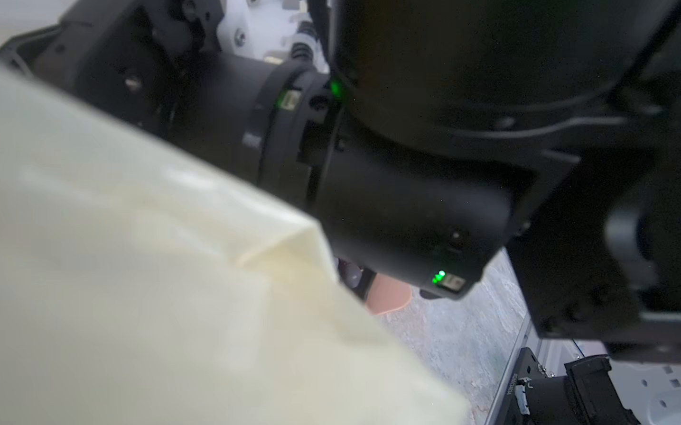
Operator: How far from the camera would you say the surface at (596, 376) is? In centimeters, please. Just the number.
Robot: 41.6
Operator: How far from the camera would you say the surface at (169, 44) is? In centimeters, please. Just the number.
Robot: 9.2
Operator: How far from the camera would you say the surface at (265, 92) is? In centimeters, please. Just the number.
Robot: 9.5
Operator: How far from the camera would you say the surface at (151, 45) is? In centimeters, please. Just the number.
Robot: 8.7
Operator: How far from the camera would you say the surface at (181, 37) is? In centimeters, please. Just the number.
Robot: 9.7
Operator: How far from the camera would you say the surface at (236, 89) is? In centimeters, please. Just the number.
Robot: 9.6
